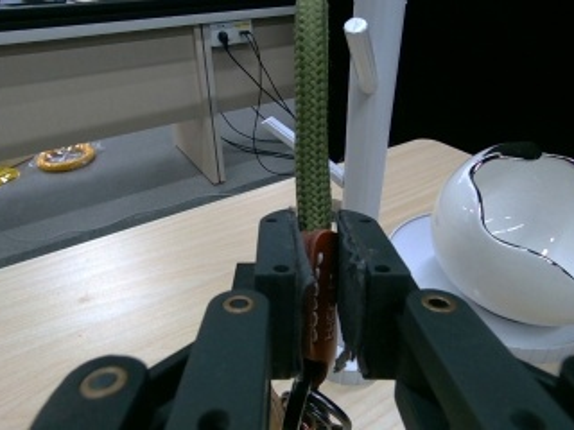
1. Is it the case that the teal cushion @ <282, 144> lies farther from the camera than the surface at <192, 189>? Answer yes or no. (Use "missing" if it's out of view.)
missing
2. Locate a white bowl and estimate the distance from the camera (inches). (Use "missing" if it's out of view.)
<544, 242>, 12.2 inches
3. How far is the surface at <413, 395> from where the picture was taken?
approx. 2.8 inches
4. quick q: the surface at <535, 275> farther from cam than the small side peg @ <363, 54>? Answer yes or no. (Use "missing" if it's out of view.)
yes
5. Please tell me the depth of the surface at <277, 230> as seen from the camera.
approx. 3.7 inches
